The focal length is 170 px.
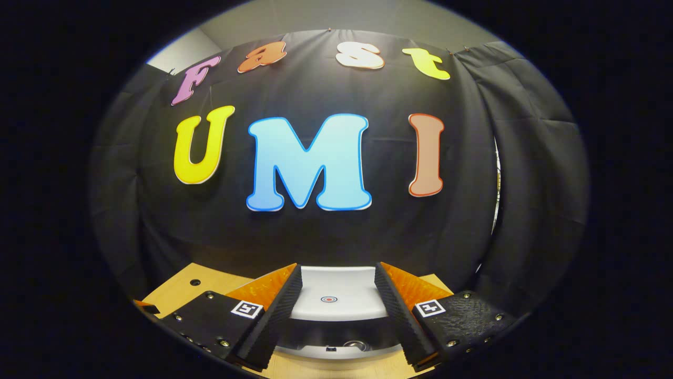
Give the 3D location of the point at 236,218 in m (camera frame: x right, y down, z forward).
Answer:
(-0.324, 0.088, 0.467)

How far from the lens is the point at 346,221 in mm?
479

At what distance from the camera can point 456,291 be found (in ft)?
1.754

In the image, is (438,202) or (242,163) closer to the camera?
(242,163)

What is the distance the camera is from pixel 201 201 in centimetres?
44.4

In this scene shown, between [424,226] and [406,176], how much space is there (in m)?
0.214

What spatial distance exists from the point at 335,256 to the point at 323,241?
7.2 centimetres

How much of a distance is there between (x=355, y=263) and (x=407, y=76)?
2.612 ft

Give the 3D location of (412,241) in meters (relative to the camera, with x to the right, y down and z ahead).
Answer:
(0.263, 0.185, 0.523)

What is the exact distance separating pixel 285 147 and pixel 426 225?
0.534 meters

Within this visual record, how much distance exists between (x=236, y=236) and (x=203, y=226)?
15.5 centimetres

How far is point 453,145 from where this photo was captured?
1.534ft

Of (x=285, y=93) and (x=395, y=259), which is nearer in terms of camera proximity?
(x=285, y=93)

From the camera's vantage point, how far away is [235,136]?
429 millimetres

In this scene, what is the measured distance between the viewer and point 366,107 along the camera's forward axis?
0.436 m

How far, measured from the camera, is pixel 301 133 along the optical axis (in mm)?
435

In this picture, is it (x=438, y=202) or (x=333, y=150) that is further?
(x=438, y=202)

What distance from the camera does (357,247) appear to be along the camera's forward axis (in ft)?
1.643

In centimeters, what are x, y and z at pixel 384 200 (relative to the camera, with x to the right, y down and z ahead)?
(13.9, 2.0, 47.7)

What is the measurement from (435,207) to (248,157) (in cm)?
63.1

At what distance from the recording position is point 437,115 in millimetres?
448
